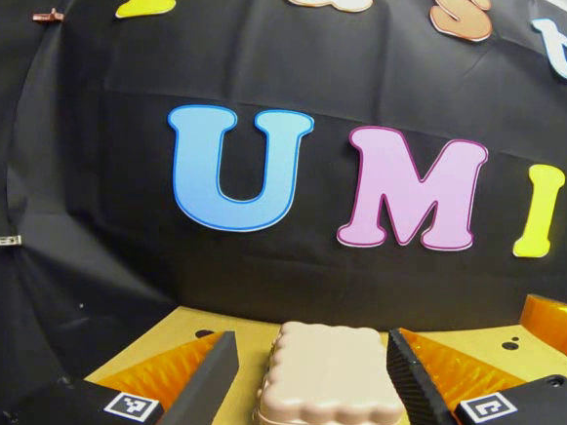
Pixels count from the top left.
<question>I need to know which of the surface at 307,393 and the surface at 318,19 is farther from the camera.
a) the surface at 318,19
b) the surface at 307,393</question>
<answer>a</answer>
<question>From where this photo was taken, how far away is the surface at 164,137?
a) 16.8 centimetres
b) 35.4 centimetres
c) 156.9 centimetres
d) 74.6 centimetres</question>
<answer>d</answer>
<question>Next, the distance between the surface at 203,29 and the surface at 72,323.
a) 106.4 centimetres
b) 72.3 centimetres
c) 33.4 centimetres
d) 49.2 centimetres</question>
<answer>a</answer>
<question>What's the depth to the surface at 316,366?
a) 154.7 centimetres
b) 49.8 centimetres
c) 87.7 centimetres
d) 272.6 centimetres</question>
<answer>b</answer>
<question>distance from camera to the surface at 203,29?
a) 70.1 centimetres
b) 119.4 centimetres
c) 41.1 centimetres</question>
<answer>a</answer>
